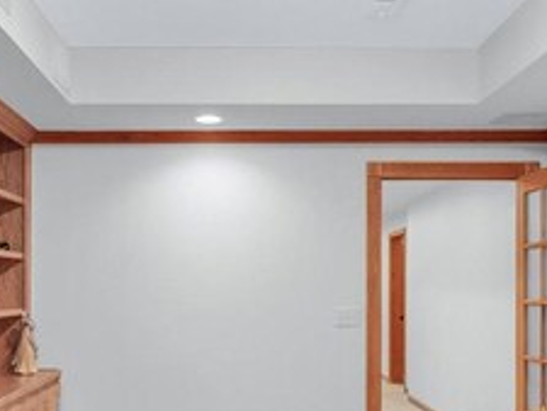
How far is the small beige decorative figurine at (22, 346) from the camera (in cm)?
423.0
